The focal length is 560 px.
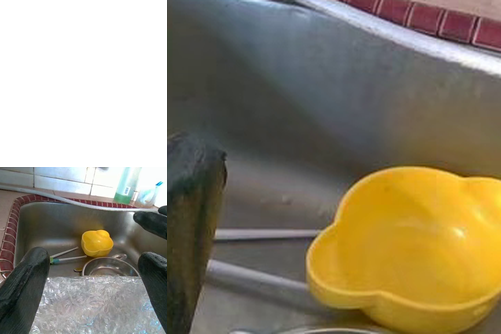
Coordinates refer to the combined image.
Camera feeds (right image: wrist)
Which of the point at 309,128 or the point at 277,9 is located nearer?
the point at 277,9

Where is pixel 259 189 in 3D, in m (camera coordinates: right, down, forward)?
(-0.052, 0.015, 0.389)

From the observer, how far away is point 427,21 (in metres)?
0.31

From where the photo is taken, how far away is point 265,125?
37.2cm

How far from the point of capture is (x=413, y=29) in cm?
31.2

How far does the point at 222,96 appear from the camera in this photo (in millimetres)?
368

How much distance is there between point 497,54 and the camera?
30.5 cm

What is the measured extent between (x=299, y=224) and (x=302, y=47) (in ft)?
0.40

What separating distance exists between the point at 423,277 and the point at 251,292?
0.347ft

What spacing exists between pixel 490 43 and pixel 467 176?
89mm

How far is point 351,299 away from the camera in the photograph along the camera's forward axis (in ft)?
0.96

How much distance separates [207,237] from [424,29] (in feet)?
0.82

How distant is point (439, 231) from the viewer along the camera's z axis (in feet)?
1.16

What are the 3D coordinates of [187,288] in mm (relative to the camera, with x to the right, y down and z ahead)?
(-21, 18, 82)

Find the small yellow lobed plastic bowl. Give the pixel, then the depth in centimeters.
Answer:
(417,249), 34.4 centimeters

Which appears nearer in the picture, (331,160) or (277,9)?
(277,9)

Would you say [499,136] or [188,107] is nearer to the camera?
[499,136]

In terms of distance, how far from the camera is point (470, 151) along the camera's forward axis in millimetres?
337
